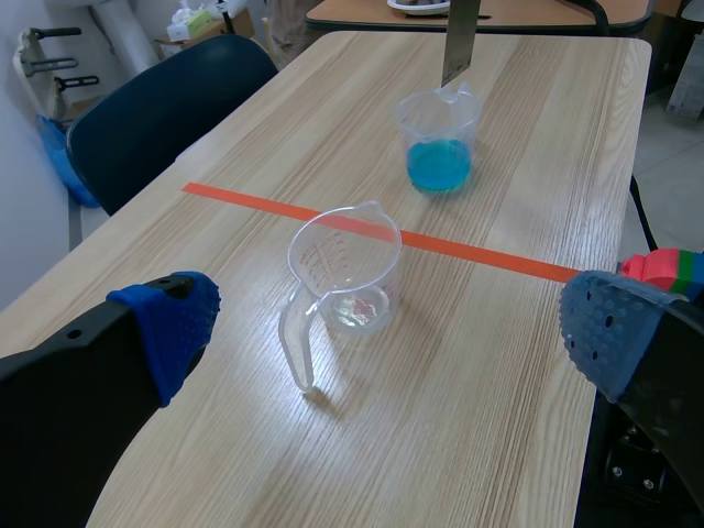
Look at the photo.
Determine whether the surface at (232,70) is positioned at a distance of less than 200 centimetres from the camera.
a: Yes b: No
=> a
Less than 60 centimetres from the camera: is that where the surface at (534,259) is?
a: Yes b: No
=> a
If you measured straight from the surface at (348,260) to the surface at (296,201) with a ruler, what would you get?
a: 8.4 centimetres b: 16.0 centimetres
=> b
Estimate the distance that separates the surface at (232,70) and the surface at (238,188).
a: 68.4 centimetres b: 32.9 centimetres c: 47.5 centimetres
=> b
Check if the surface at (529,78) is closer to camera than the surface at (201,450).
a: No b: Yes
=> a
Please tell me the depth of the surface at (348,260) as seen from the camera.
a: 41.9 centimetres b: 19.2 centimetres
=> a
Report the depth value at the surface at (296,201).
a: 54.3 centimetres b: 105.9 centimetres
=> a
